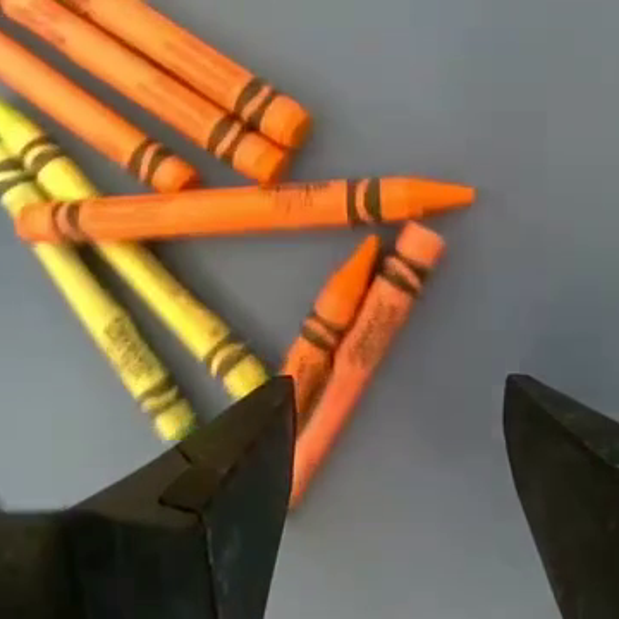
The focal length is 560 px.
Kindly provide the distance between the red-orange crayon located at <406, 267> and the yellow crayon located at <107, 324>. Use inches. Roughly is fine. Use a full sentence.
The red-orange crayon located at <406, 267> and the yellow crayon located at <107, 324> are 3 in apart.

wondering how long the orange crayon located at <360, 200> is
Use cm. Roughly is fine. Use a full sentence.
In real life, the orange crayon located at <360, 200> is about 10 cm long.

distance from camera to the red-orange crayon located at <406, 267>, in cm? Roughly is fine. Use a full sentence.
From the lens, the red-orange crayon located at <406, 267> is about 11 cm away.

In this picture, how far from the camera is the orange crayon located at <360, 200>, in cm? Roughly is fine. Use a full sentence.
The orange crayon located at <360, 200> has a depth from the camera of 11 cm.

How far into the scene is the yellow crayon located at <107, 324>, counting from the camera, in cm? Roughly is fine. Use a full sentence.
The estimated depth of the yellow crayon located at <107, 324> from the camera is 13 cm.

